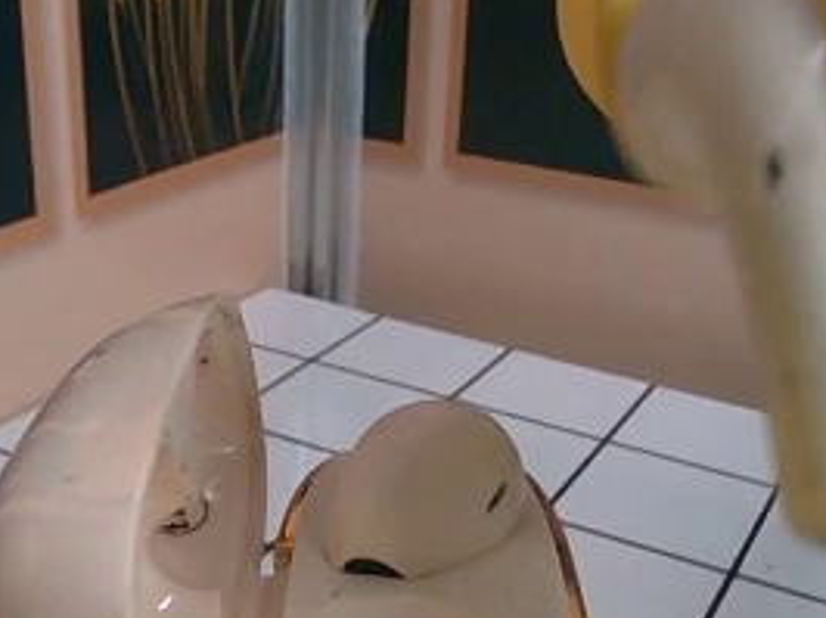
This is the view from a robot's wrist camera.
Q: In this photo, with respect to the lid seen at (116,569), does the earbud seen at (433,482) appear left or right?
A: right
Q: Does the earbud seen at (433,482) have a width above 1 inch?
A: nope
